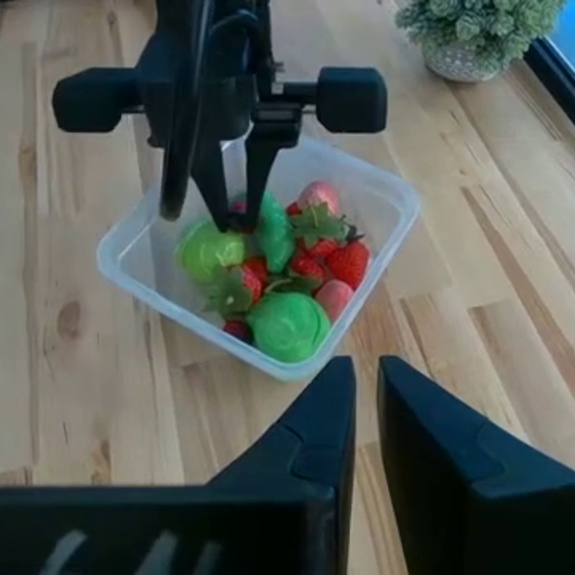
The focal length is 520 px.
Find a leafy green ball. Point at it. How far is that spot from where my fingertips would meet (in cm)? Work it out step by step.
Where the fingertips would meet: at (365, 379), depth ≈ 10.9 cm
Leafy green ball: at (286, 325), depth ≈ 33.8 cm
Forward = object depth - fingertip depth = 33.8 - 10.9 = 22.9 cm
Right of the fingertips ≈ -2.9 cm
Down from the fingertips ≈ 0.4 cm
Total distance = √(forward² + right² + down²) = √(22.9² + (-2.9)² + 0.4²) = 23.1 cm
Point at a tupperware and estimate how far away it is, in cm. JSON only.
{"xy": [392, 208], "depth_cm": 38.9}
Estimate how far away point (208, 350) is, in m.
0.378
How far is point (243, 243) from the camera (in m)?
0.384
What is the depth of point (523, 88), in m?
0.548
